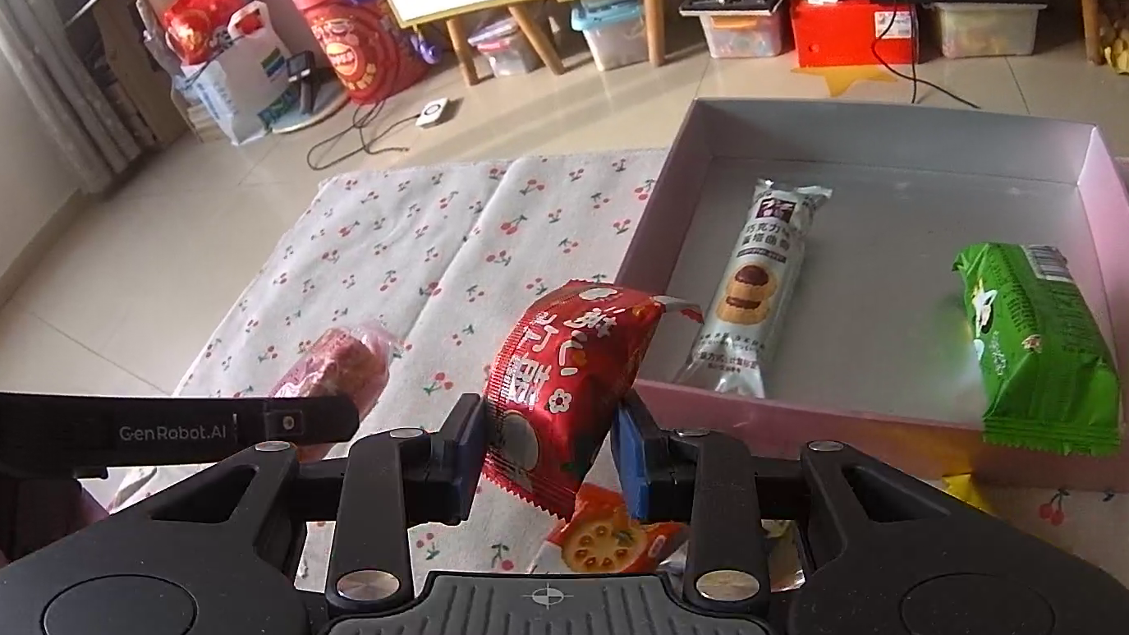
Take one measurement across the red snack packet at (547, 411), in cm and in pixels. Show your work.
Real span ≈ 5.3 cm
Opposite edges: (500, 484), (629, 289)
Apparent span = √((629 − 500)² + (484 − 289)²) = 234 px
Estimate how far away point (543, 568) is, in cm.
21.7
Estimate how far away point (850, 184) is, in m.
0.319
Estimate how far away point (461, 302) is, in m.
0.357
